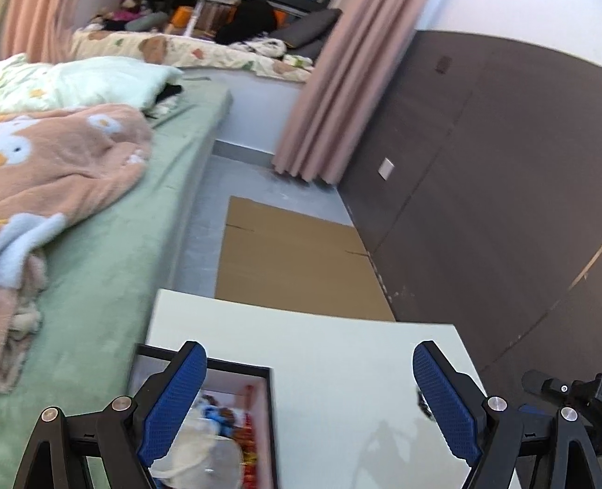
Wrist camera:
- Of the spot at 260,413 and the spot at 230,139, which sits deeper in the scene?
= spot at 230,139
- The spot at 142,279 and the spot at 203,434: which of them is farther from the lens?
= spot at 142,279
- What's the camera's distance to the spot at 361,64 (inches)? Just the number.
= 48.3
- Distance of the spot at 150,56 from the lens (inches)? Just the number.
= 44.9
- Give me the depth of the spot at 174,475. I need it in inches. Just the number.
= 4.6
- How long would a straight line from the spot at 142,279 to the spot at 361,64 be (inches)? Just the number.
= 55.9
- How far do you reckon the spot at 174,475 is from the spot at 260,413 (inches)? Just the number.
= 3.3
